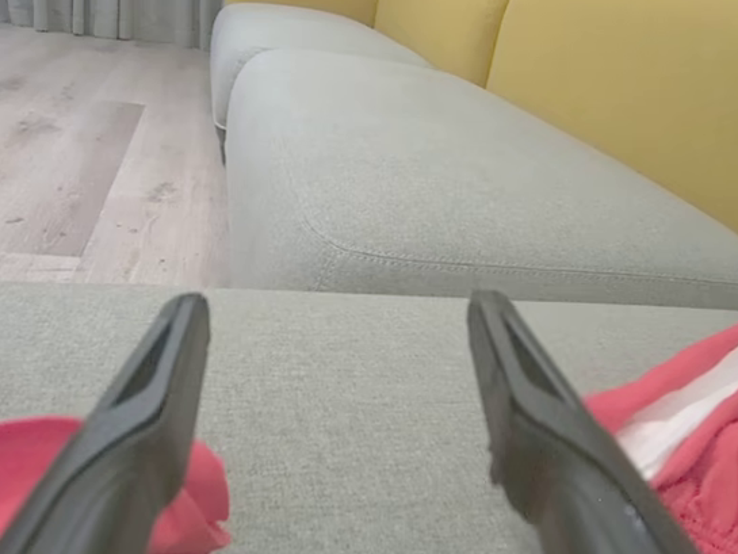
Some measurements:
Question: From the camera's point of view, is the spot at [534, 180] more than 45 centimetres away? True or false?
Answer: true

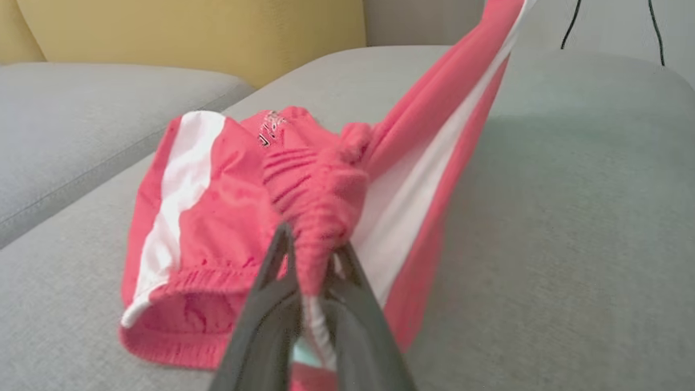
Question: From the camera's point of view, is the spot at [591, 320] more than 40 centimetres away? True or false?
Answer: false

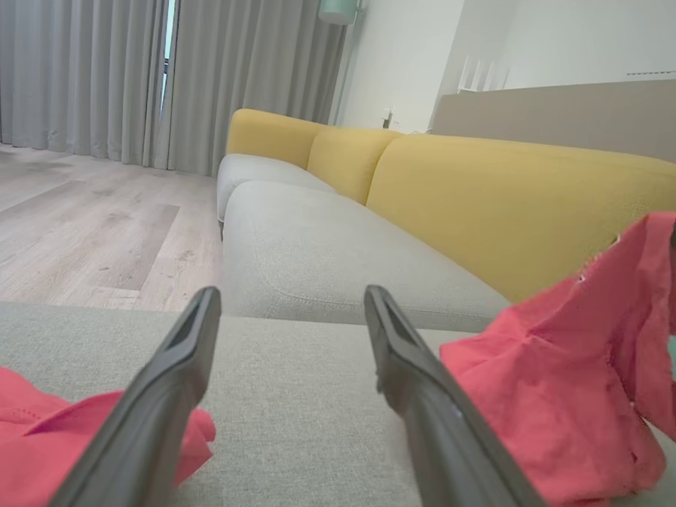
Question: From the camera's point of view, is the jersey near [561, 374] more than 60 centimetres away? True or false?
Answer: false

